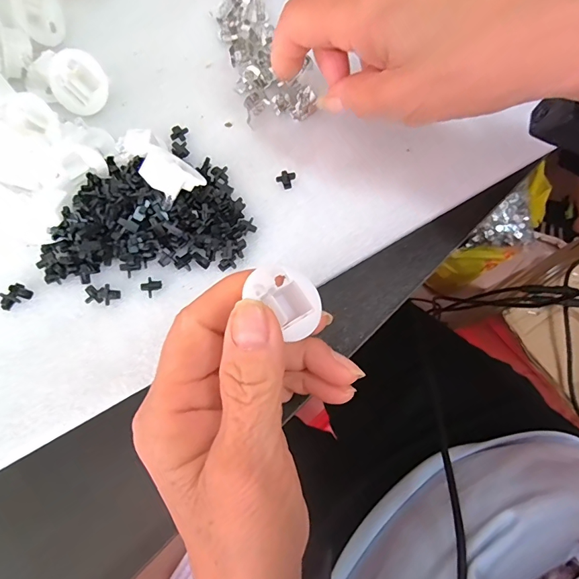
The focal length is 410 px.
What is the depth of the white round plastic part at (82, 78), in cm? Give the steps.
Opposite edges: (78, 49), (78, 115)
Physical size ≈ 3.8 cm
Apparent size = 115 - 49 = 66 px
Distance from the camera = focal length · physical size / apparent size = 410 · 3.8 / 66 = 23.6 cm
